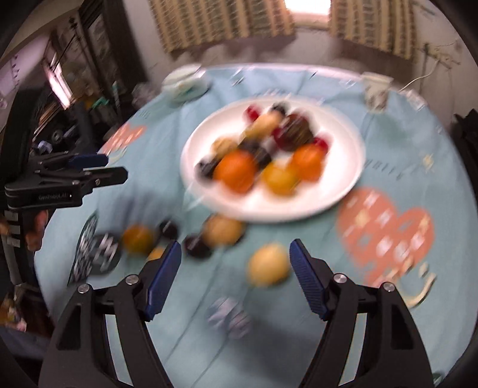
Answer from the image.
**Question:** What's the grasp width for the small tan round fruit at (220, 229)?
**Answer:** Roughly 3.8 cm.

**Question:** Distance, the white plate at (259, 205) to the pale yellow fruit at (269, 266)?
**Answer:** Roughly 7.9 cm.

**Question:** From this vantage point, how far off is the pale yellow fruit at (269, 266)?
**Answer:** Roughly 14.7 cm.

